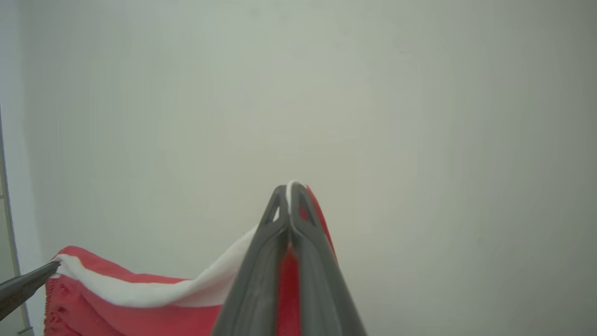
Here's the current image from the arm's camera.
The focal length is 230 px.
Prompt: distance from camera to the spot at (124, 43)?
A: 99.0 centimeters B: 50.8 centimeters
Response: B

Prompt: distance from camera to the spot at (187, 16)?
A: 29.6 centimeters B: 49.6 centimeters
Response: B

Prompt: distance from camera to the spot at (153, 73)?
A: 75.6 centimeters B: 50.3 centimeters C: 33.5 centimeters D: 113.7 centimeters
Response: B

Prompt: distance from camera to the spot at (149, 84)?
A: 104.8 centimeters B: 218.1 centimeters C: 453.9 centimeters D: 50.3 centimeters
Response: D

Prompt: distance from camera to the spot at (125, 39)?
A: 50.8 centimeters B: 77.1 centimeters
Response: A

Prompt: distance from camera to the spot at (120, 66)?
A: 84.7 centimeters B: 51.4 centimeters
Response: B

Prompt: How long would a straight line from the spot at (153, 73) to the spot at (187, 16) be?
A: 23.7 centimeters B: 14.9 centimeters C: 37.6 centimeters D: 9.4 centimeters
Response: B

Prompt: What's the length of the vector from the spot at (120, 66) to the spot at (124, 43)?
A: 5.2 centimeters B: 3.0 centimeters
Response: A

